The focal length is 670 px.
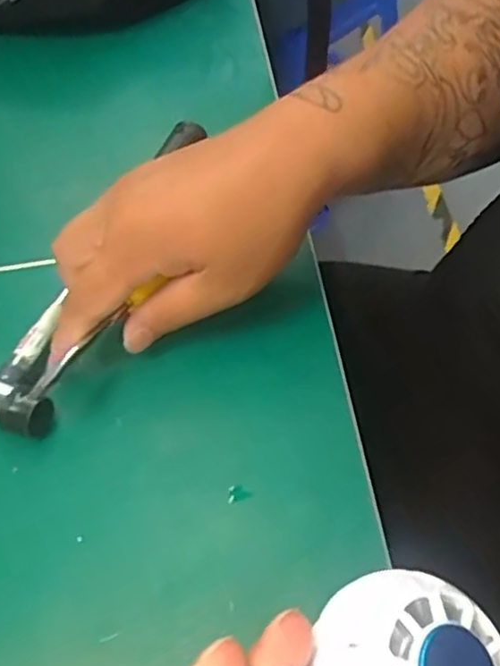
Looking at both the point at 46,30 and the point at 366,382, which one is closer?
the point at 366,382

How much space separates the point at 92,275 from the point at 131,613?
0.15m

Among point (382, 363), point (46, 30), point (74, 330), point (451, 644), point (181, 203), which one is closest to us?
point (451, 644)

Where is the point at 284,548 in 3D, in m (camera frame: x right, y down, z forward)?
(0.016, 0.097, 0.306)

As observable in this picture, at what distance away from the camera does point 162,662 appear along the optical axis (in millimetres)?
283

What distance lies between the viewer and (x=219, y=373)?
36.4cm

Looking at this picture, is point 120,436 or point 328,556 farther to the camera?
point 120,436

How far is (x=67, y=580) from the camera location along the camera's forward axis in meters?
0.31

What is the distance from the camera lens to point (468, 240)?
0.41 metres

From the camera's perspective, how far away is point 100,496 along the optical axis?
328 millimetres

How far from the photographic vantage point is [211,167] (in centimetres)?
30.7

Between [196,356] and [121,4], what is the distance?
32.4cm

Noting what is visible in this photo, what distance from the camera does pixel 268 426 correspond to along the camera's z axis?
1.120 feet

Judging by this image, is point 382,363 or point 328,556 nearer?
point 328,556

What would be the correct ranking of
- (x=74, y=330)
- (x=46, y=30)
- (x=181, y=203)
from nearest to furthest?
(x=181, y=203), (x=74, y=330), (x=46, y=30)

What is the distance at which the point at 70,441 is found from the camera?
13.59 inches

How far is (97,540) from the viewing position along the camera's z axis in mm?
317

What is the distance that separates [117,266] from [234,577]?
0.491 feet

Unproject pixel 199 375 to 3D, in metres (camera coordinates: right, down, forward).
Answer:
(-0.027, 0.023, 0.364)

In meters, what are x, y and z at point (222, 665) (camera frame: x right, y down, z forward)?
(-0.008, 0.093, 0.192)

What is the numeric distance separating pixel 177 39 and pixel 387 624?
19.10 inches

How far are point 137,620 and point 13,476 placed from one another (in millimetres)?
96

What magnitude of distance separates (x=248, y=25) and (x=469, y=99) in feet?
0.79
